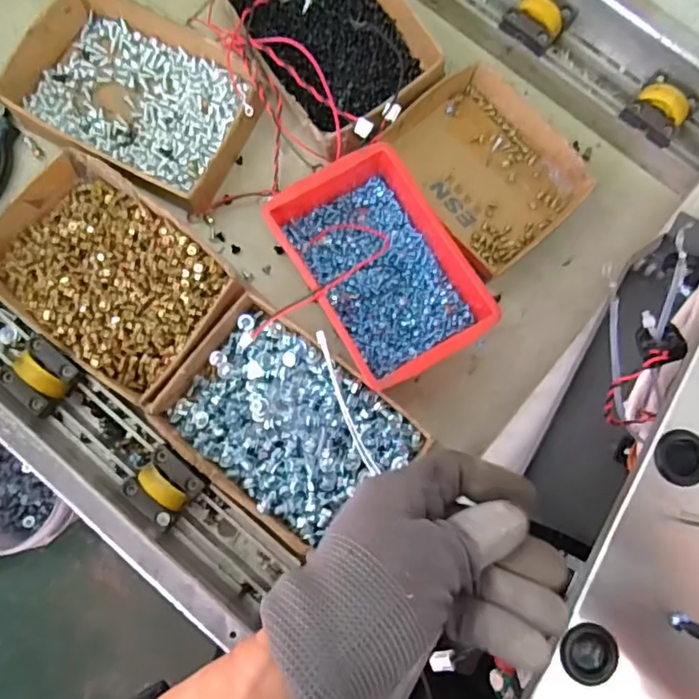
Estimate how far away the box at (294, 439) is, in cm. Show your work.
Edges: (230, 308), (411, 461)
Real span ≈ 21.1 cm
Span in pixels = √((411 − 230)² + (461 − 308)²) = 237 px
Focal length ≈ 560 px
Distance = focal length × real span ÷ span in pixels = 560 × 21.1 ÷ 237 = 49.9 cm
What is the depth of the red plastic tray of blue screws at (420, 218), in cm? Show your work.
Edges: (319, 169), (439, 363)
Real span ≈ 20.9 cm
Span in pixels = √((439 − 319)² + (363 − 169)²) = 228 px
Distance = focal length × real span ÷ span in pixels = 560 × 20.9 ÷ 228 = 51.3 cm
